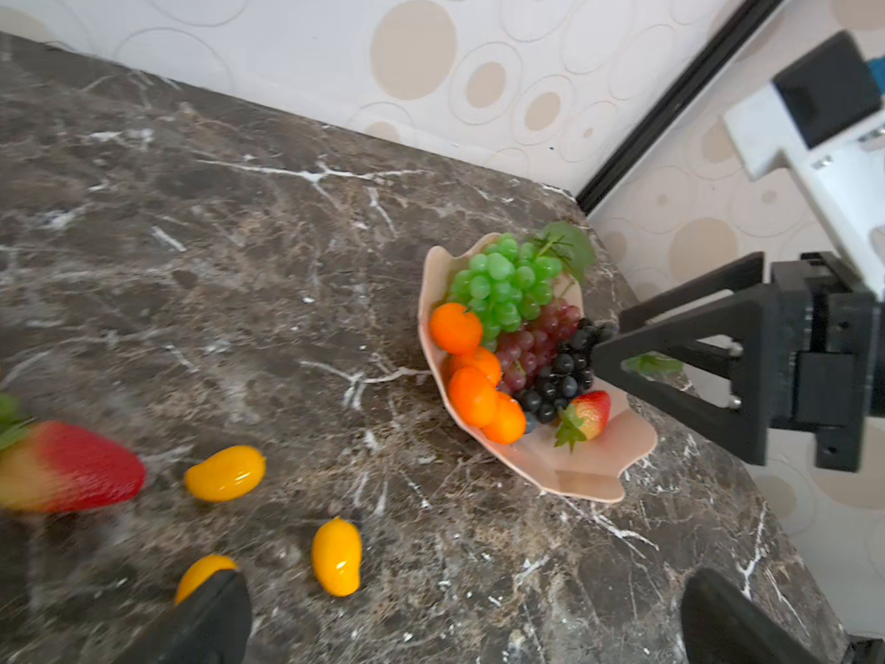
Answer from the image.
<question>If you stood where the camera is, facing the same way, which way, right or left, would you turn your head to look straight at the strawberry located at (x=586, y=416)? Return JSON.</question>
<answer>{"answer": "right"}</answer>
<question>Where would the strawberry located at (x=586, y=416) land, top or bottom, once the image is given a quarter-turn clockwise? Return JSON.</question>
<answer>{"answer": "bottom"}</answer>
